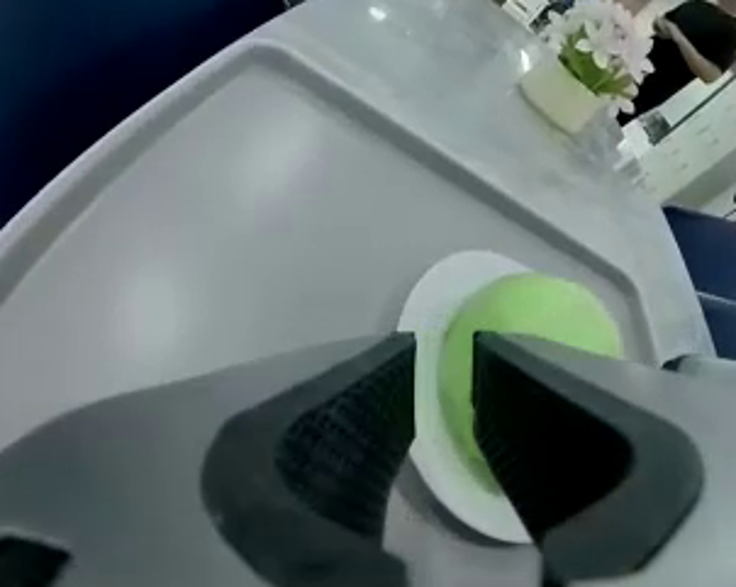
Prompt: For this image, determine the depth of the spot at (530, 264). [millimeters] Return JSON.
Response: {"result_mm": 264}

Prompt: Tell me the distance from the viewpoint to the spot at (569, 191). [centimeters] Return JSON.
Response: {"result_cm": 39.0}

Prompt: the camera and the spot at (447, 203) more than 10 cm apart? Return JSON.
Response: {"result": true}

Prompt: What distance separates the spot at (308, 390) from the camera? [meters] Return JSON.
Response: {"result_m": 0.089}

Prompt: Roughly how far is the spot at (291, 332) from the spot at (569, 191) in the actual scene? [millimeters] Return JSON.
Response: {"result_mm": 374}

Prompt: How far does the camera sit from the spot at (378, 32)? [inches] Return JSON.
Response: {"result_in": 13.4}

